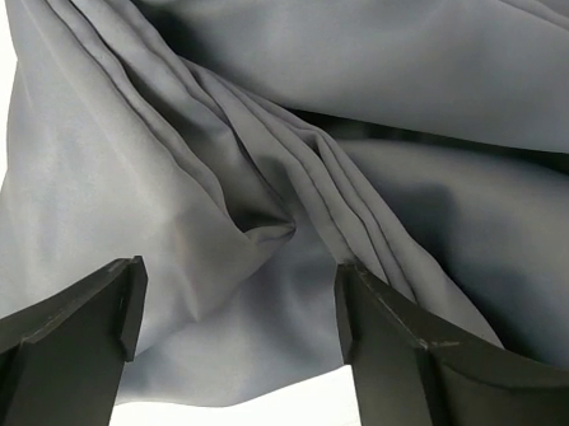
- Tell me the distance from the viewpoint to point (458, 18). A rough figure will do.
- Maybe 13 centimeters.
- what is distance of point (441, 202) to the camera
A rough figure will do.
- Maybe 15 centimeters.
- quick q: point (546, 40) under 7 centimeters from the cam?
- No
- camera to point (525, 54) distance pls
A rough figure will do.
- Estimated at 14 centimeters.
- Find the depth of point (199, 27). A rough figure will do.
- It's about 15 centimeters away.
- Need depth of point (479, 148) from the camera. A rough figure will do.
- Looks like 16 centimeters.
